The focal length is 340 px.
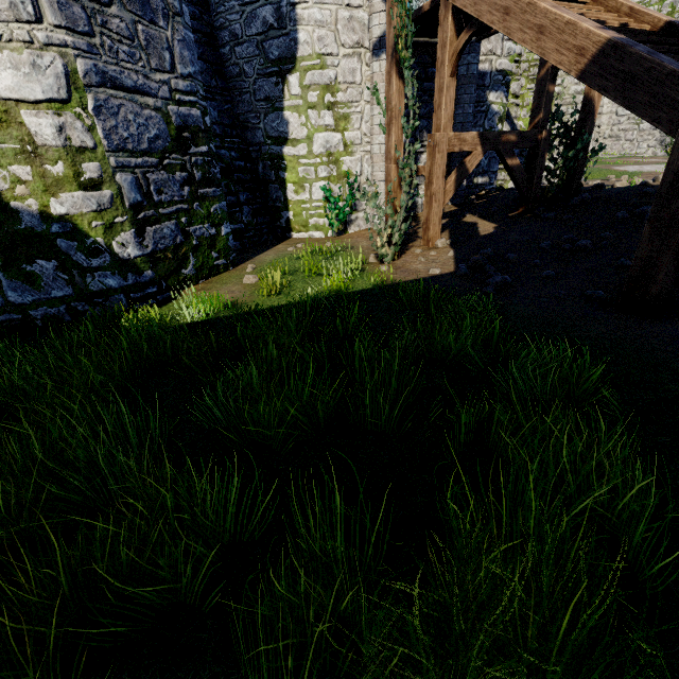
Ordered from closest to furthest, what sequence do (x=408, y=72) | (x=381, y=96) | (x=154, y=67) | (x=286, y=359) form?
(x=286, y=359) → (x=154, y=67) → (x=408, y=72) → (x=381, y=96)

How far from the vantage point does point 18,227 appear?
505cm

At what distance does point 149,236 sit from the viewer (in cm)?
609

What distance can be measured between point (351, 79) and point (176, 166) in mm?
6111

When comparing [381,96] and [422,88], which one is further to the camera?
[422,88]

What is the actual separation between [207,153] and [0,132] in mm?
3255

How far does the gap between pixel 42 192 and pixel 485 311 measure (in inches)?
263

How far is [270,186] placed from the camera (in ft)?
36.0

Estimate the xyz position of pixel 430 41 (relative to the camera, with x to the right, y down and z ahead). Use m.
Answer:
(2.59, -8.48, 9.68)

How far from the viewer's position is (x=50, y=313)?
5.64 metres

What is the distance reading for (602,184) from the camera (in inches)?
372

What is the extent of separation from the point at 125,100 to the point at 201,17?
649 centimetres

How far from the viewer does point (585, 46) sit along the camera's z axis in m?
4.73

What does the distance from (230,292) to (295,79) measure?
6.79 metres

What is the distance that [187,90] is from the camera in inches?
253

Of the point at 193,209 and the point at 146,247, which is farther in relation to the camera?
the point at 193,209

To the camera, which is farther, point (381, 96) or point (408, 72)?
point (381, 96)

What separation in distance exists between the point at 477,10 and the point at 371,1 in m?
4.09

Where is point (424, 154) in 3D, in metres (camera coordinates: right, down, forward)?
(2.82, -6.10, 11.20)

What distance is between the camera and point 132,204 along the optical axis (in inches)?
225

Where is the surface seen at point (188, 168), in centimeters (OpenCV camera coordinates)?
(-297, -337, 667)

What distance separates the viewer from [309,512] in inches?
74.8

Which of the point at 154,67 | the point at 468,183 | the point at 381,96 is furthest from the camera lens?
the point at 468,183
